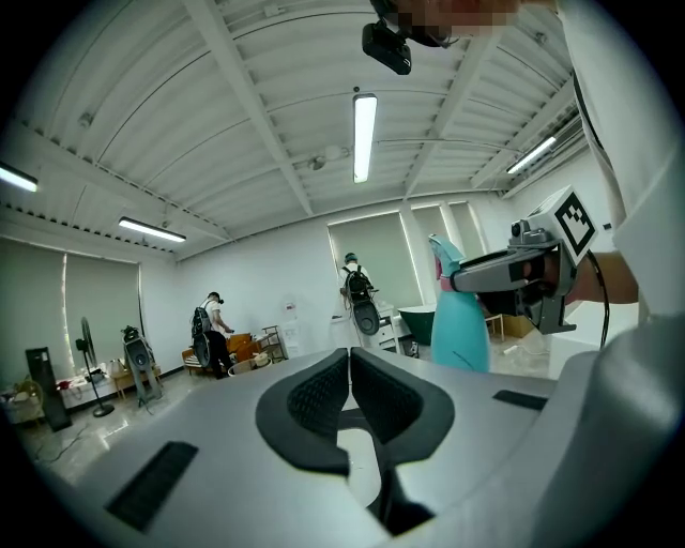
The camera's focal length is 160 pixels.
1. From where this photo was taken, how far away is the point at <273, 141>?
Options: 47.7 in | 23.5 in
47.7 in
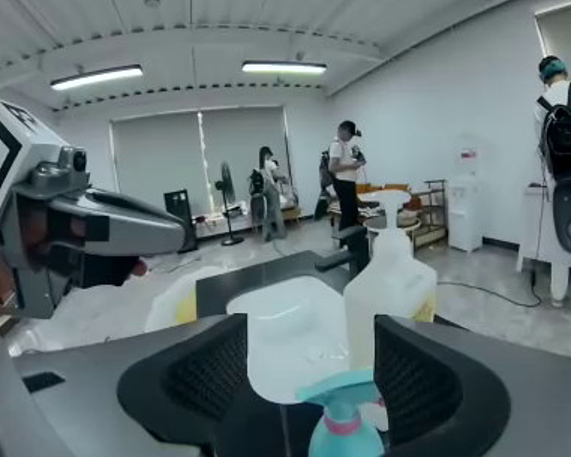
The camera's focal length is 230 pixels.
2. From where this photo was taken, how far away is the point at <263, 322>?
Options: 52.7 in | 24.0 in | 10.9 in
24.0 in
